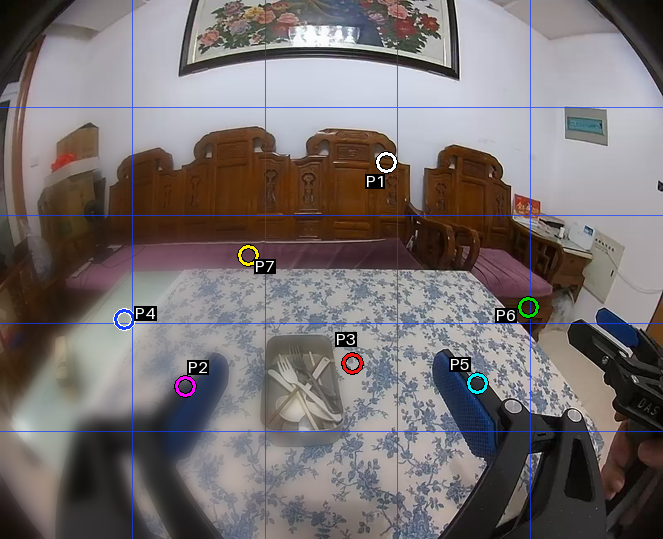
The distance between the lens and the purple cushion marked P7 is 1216 millimeters.
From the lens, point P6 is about 1009 millimeters away.
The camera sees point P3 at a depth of 493 millimeters.
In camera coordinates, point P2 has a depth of 81 millimeters.
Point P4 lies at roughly 544 millimeters from the camera.
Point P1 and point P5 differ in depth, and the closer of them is point P5.
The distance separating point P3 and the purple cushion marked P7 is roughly 903 millimeters.
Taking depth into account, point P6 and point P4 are 1665 millimeters apart.
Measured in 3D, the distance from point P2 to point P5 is 114 millimeters.
